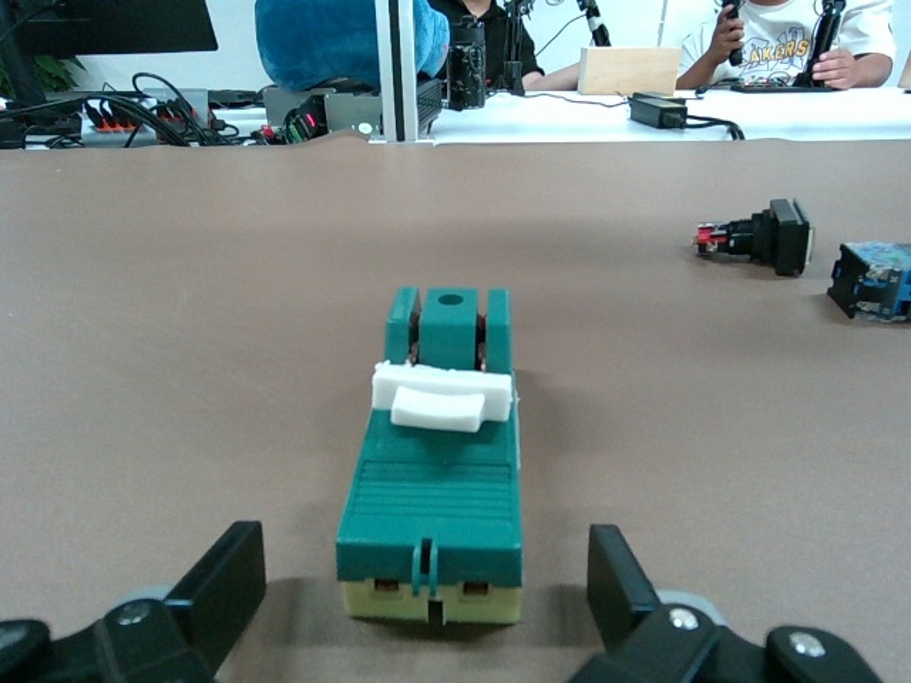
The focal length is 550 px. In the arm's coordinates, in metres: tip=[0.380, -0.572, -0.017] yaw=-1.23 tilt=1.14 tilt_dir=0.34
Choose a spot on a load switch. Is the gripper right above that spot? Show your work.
Load switch: pixel (434, 491)
Where the gripper would land: (425, 556)
Offset right in the image ≈ 0.004 m
Offset up in the image ≈ -0.009 m (measured parallel to the ground, though from here the point appears above the landing spot)
Image right, in the arm's axes = (cos(yaw), sin(yaw)) = (cos(-1.23), sin(-1.23)) = (0.334, -0.942)
Image up, in the arm's axes = (-sin(yaw), cos(yaw)) = (0.942, 0.334)
Move = offset right × image right + offset up × image up = 0.004 × (0.334, -0.942) + (-0.009) × (0.942, 0.334) = (-0.007, -0.007) m
New position = tip + move = (0.380, -0.572) + (-0.007, -0.007) = (0.373, -0.579) m
Distance to move = √((-0.007)² + (-0.007)²) = 0.010 m
Lined up (within 0.02 m)? 0.010 < 0.02, so yes
